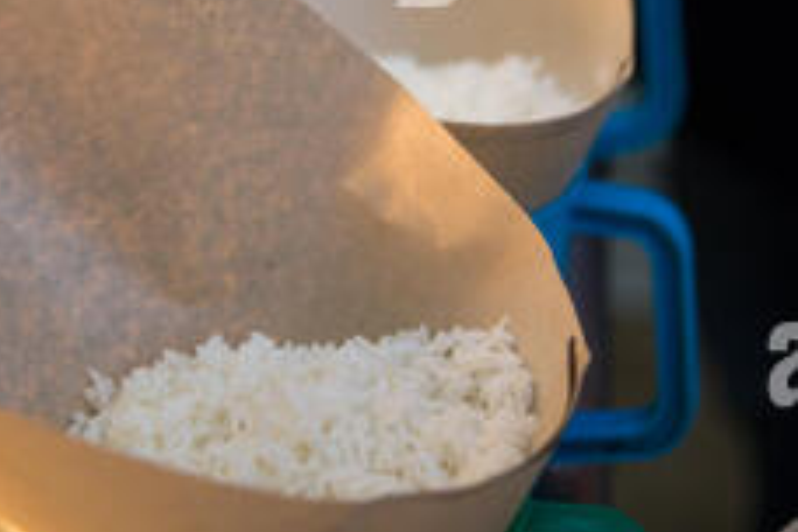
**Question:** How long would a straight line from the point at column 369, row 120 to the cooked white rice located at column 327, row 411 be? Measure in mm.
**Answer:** About 74 millimetres.

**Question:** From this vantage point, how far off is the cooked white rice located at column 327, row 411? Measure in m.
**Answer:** Around 0.679 metres.

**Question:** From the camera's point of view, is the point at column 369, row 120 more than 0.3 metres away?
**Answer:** Yes.

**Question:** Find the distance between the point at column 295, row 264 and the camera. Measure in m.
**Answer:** Maybe 0.720 metres.

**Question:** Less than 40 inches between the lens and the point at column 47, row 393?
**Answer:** Yes.

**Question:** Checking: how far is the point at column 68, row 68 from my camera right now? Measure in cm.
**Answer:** 71.9 centimetres, roughly.

